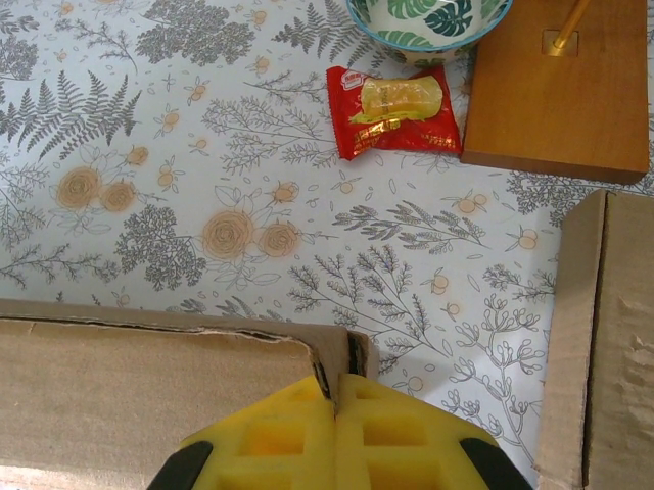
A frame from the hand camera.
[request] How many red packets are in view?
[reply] Just one
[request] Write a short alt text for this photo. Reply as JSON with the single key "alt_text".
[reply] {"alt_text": "A yellow gripper over a floral-patterned surface with cardboard, a red snack packet, a leaf-patterned bowl and a wooden base"}
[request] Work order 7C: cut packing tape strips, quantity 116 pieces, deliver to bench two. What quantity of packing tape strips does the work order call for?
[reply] 116 pieces
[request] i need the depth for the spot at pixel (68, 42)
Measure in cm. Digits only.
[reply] 40.2
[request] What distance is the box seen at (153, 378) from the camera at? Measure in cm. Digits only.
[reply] 10.8
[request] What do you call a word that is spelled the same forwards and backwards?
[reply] A palindrome
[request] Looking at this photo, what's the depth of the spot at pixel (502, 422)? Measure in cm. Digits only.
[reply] 24.0
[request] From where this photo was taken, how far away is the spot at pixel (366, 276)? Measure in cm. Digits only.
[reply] 28.2
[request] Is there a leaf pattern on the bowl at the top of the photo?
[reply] Yes, the bowl has green leaves on it.
